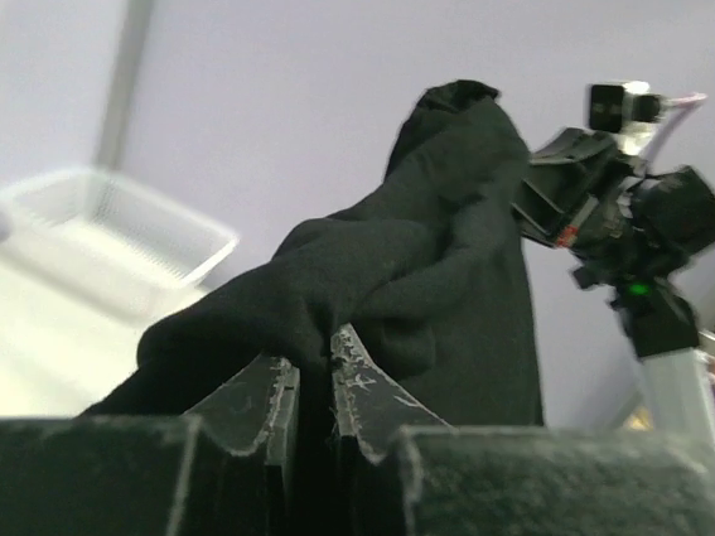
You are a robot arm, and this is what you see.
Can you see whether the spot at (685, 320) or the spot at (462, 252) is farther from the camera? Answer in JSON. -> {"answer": "spot at (685, 320)"}
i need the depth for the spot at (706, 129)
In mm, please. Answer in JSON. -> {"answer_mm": 770}
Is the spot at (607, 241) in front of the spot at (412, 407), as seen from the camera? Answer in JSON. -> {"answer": false}
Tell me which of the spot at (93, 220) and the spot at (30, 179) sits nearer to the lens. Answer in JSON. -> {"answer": "spot at (30, 179)"}
